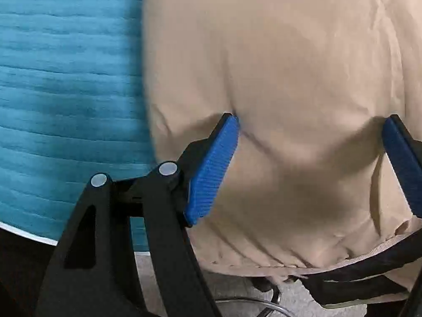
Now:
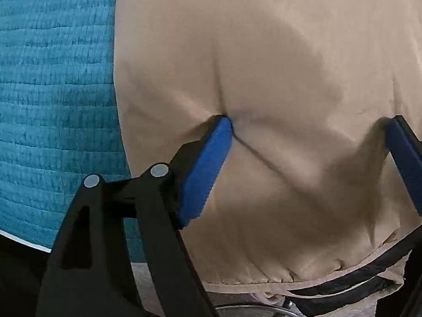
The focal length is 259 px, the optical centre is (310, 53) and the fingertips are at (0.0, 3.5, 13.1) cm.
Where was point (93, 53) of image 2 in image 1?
[116, 45]
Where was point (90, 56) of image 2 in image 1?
[113, 47]
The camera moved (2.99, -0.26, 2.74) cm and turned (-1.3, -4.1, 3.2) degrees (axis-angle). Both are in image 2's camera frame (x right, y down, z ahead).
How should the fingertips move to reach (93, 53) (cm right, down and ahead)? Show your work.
In image 1: (116, 45)
Lens distortion: too large to triangulate
Depth by eye ≈ 16.5 cm
Right of the camera ≈ -18.7 cm
Down from the camera ≈ 0.0 cm
From the fingertips = (right, down, depth) − fingertips = (-18.7, 0.0, 16.5) − (0.0, 3.5, 13.1) = (-18.7, -3.5, 3.4) cm
If I closed now, would that point be between the fingertips? no
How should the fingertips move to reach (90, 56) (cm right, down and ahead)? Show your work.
In image 1: (113, 47)
Lens distortion: too large to triangulate
Depth by eye ≈ 16.3 cm
Right of the camera ≈ -19.0 cm
Down from the camera ≈ 0.3 cm
From the fingertips = (right, down, depth) − fingertips = (-19.0, 0.3, 16.3) − (0.0, 3.5, 13.1) = (-19.0, -3.2, 3.2) cm
If I closed now, would that point be between the fingertips? no
